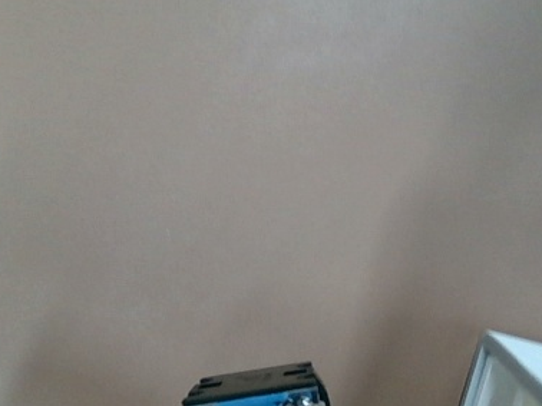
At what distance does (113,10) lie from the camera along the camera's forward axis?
17.68 inches

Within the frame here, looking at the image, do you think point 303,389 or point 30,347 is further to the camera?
point 30,347

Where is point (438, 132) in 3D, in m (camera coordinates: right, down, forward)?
(0.131, -0.055, 0.434)

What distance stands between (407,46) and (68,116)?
27.3 centimetres

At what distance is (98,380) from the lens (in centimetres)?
47.8

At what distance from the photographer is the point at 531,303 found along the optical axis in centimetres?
43.8

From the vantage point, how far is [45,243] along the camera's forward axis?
0.47 metres

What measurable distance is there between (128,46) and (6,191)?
6.15 inches

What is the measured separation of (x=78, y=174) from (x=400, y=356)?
0.31m

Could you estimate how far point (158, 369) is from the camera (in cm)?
47.3

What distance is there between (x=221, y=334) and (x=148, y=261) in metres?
0.09

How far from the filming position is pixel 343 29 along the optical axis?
43.4cm

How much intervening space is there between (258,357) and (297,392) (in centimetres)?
33.6

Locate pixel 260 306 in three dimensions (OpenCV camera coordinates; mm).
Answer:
(-9, 87, 460)

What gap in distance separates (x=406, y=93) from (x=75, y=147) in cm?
26.7

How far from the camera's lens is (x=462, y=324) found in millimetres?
446

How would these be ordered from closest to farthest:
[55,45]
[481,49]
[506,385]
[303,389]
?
[303,389] < [506,385] < [481,49] < [55,45]

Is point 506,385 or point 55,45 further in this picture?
point 55,45

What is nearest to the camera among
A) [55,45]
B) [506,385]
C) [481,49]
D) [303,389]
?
[303,389]

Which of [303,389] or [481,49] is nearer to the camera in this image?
[303,389]

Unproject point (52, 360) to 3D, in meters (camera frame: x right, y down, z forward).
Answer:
(-0.189, 0.137, 0.480)

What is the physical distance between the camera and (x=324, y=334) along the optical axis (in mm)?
457

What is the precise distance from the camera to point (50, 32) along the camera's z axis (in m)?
0.46
